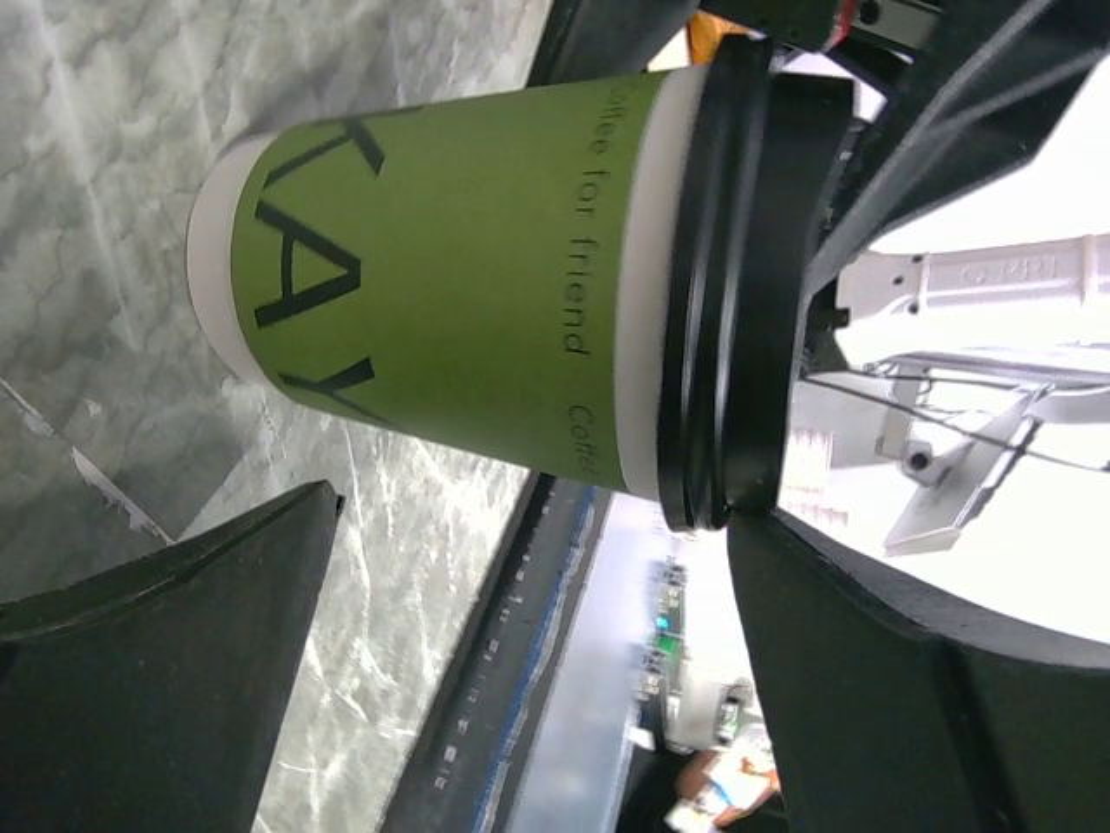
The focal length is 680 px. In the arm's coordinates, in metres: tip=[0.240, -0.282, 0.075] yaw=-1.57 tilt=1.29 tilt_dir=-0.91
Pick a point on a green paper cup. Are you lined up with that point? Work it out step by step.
Green paper cup: at (441, 273)
Where the gripper would land if it went straight down: (278, 464)
Error right in the picture ~ -0.032 m (measured parallel to the ground, though from here the point appears right of the landing spot)
Error up in the picture ~ 0.050 m
Picture right, in the arm's axes = (cos(yaw), sin(yaw)) = (cos(-1.57), sin(-1.57)) = (0.001, -1.000)
Picture up, in the arm's axes = (-sin(yaw), cos(yaw)) = (1.000, 0.001)
Move = error right * picture right + error up * picture up = -0.032 * (0.001, -1.000) + 0.050 * (1.000, 0.001) = (0.050, 0.032) m
Target = tip + move = (0.240, -0.282) + (0.050, 0.032) = (0.290, -0.250) m
Length of the move = sqrt(0.050**2 + 0.032**2) = 0.059 m
Lined up (within 0.02 m)? 0.059 >= 0.02, so no
